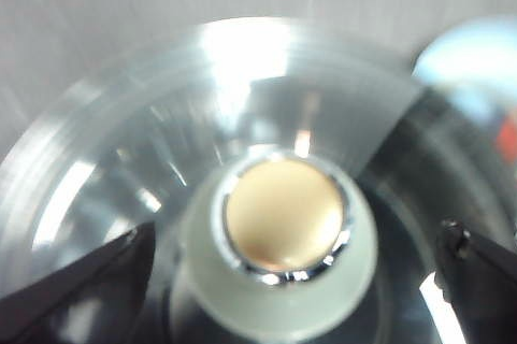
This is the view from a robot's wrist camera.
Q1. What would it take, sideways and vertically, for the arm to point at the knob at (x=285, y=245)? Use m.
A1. 0.004 m left; 0.014 m down

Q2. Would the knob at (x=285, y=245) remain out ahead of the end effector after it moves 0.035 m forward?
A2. no

